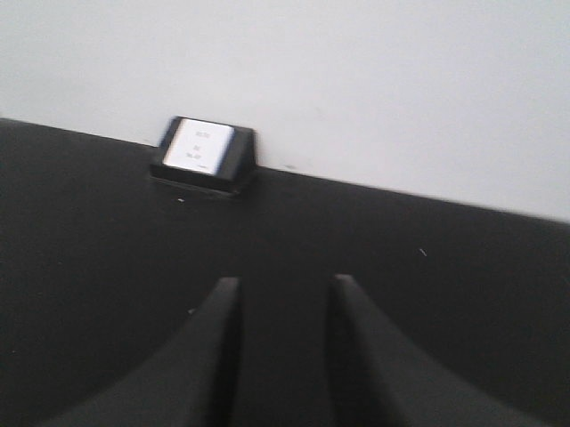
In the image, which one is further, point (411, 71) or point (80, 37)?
point (80, 37)

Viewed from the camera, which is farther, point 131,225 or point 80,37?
point 80,37

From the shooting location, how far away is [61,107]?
81.3 cm

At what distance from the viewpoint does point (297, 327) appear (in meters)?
0.460

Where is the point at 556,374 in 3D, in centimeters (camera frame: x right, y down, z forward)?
(25.5, 16.5, 41.4)

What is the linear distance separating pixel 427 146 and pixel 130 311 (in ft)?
1.438

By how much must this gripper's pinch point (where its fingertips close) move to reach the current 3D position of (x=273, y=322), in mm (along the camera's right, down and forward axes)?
(-11, 101, 347)

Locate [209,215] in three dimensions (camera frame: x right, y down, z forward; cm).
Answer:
(-10.5, 2.4, 62.1)

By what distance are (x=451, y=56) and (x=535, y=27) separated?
9.1 centimetres

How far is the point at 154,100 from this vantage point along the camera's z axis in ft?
2.411

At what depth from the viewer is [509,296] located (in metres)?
0.494

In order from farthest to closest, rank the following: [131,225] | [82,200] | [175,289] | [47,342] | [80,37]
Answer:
[80,37], [82,200], [131,225], [175,289], [47,342]

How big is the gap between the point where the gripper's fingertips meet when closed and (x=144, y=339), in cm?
37.6

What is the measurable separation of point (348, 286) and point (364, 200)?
550 mm

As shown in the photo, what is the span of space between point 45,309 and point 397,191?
48.9cm

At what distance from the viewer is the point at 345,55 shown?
58.2 centimetres

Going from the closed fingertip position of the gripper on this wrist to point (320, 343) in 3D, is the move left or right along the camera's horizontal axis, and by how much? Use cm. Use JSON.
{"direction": "right", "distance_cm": 3.7}

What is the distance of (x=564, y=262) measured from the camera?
538mm

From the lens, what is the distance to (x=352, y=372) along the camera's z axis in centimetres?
9.2

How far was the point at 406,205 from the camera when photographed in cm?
63.8

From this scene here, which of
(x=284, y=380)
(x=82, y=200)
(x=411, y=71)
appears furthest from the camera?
(x=82, y=200)

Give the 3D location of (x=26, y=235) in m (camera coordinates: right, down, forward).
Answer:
(-0.340, 0.048, 0.586)

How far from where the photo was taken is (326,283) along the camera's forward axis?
51.2 centimetres

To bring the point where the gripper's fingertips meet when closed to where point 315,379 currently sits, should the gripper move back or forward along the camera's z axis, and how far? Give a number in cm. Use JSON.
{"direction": "forward", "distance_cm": 29.0}

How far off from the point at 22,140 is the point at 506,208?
818 mm

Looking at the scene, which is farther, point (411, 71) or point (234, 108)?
point (234, 108)

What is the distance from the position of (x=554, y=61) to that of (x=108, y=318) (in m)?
0.572
